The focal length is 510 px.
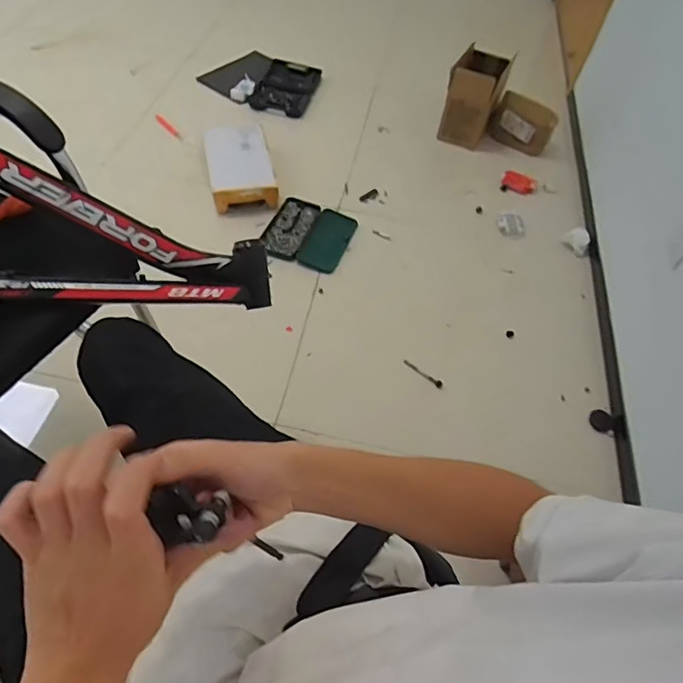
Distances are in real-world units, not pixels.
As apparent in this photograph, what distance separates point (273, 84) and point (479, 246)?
3.352 feet

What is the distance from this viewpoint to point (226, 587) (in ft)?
1.373

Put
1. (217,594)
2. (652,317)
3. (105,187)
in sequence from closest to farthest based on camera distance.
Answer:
(217,594) → (652,317) → (105,187)

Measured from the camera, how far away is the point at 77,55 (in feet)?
6.698

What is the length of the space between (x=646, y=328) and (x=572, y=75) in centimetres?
131.3

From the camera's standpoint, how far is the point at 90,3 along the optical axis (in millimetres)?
2189

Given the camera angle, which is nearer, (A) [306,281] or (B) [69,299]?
(B) [69,299]

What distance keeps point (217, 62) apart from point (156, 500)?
7.031 ft

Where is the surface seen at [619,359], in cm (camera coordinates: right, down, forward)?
(66.8, 4.4, 126.8)

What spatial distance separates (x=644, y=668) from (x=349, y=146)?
1772 millimetres

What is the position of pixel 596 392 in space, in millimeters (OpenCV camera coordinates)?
(625, 126, 1289)

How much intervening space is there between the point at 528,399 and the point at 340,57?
1666 millimetres

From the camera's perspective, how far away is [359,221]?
1.575 metres

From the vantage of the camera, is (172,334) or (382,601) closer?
(382,601)

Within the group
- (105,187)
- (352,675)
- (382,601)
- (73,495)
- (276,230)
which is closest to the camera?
(73,495)

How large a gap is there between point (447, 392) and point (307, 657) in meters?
0.987

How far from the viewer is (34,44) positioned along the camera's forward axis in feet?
6.810

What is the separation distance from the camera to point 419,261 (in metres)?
1.488

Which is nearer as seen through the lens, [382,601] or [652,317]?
[382,601]

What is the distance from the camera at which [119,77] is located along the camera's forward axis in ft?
6.408

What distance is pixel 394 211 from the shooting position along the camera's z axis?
1.630m

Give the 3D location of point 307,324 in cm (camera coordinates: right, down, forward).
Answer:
(-8.8, -4.4, 133.3)

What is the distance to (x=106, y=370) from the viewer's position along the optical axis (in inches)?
24.20
